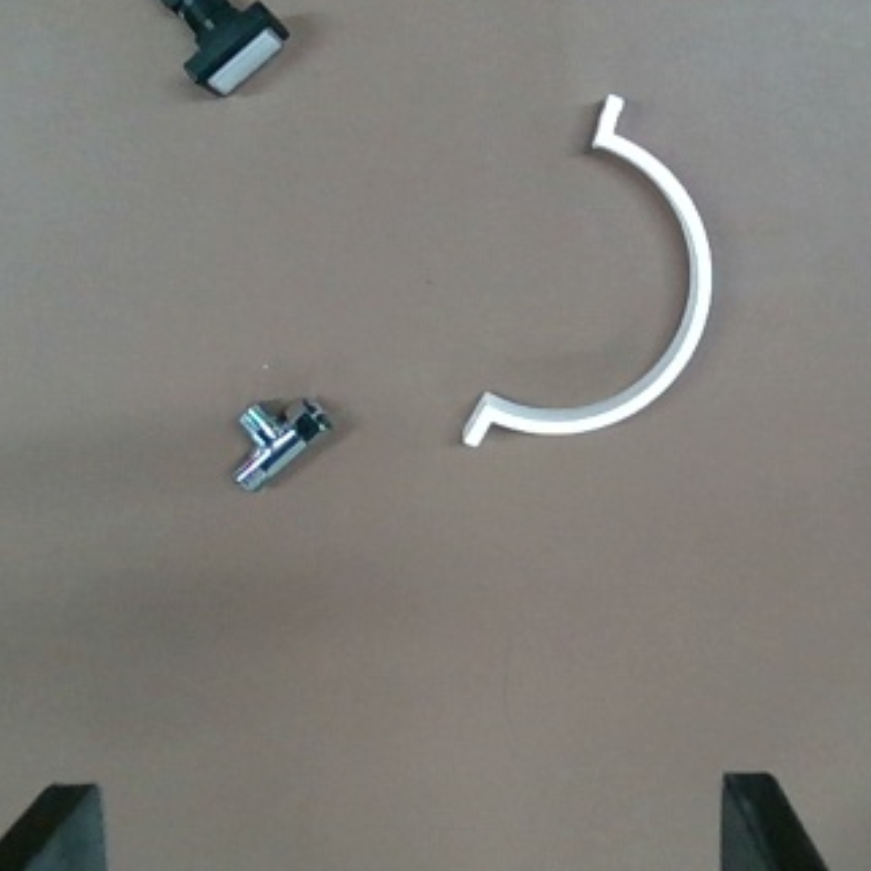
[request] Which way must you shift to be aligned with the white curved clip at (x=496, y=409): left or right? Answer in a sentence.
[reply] To line up with the white curved clip at (x=496, y=409), the gripper must shift right.
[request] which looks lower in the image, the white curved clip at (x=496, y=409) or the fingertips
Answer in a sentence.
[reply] The fingertips are lower in the image.
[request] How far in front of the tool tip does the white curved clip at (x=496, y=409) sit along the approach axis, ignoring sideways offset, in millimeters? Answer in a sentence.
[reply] Counting only the direction the gripper points, the white curved clip at (x=496, y=409) is ahead of the jaw tips by 391 mm.
